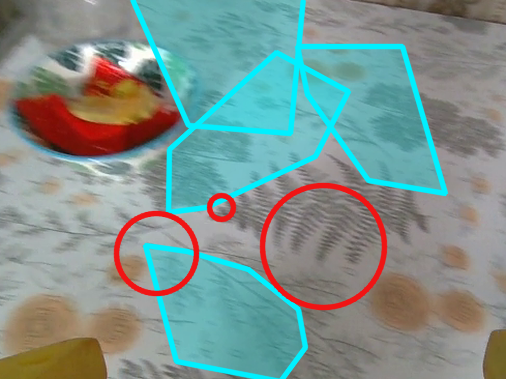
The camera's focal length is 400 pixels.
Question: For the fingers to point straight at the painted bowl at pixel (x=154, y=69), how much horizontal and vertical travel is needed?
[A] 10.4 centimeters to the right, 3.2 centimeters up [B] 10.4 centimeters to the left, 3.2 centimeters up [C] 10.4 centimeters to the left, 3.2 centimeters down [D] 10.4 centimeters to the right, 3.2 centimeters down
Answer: [B]

